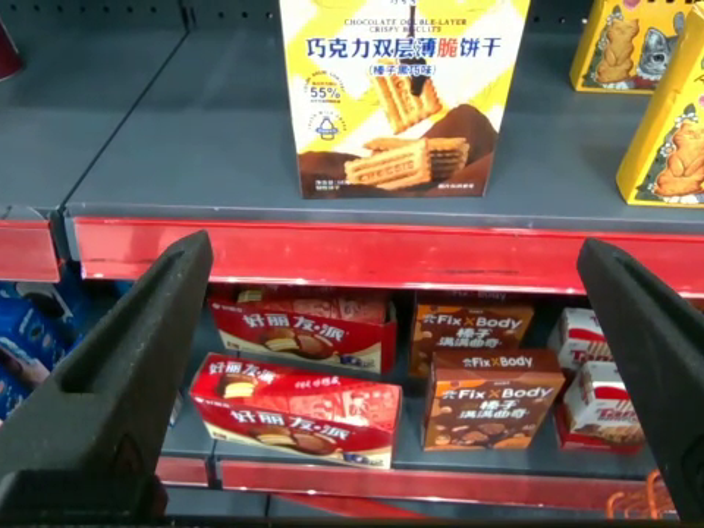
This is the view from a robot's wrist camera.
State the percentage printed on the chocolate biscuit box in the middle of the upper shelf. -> 55%
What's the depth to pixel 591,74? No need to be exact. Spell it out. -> Thirty-nine centimetres.
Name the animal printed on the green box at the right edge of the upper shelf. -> The box is yellow; it shows a bear-like figure.
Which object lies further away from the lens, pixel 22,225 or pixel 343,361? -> Pixel 343,361.
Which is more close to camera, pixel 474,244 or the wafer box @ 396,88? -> The wafer box @ 396,88.
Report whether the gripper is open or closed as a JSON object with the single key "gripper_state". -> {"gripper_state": "open"}
